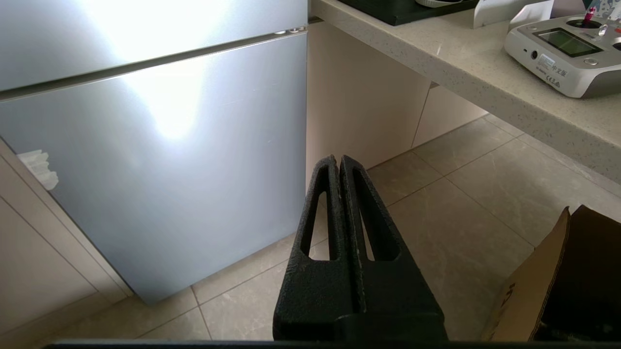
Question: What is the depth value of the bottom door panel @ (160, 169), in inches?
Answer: 29.2 inches

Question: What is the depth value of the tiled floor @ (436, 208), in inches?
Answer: 54.7 inches

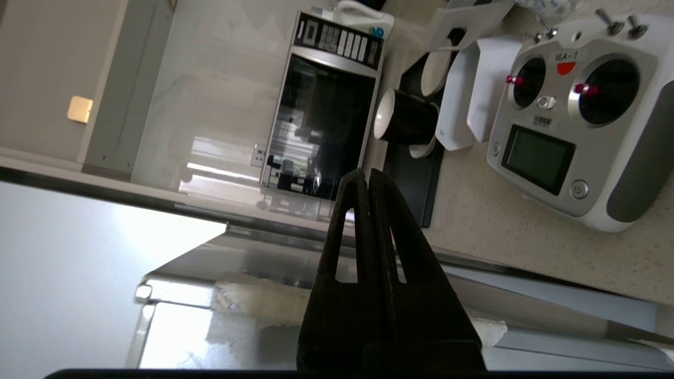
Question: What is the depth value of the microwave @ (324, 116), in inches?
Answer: 40.0 inches

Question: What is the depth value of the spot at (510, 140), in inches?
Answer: 14.8 inches

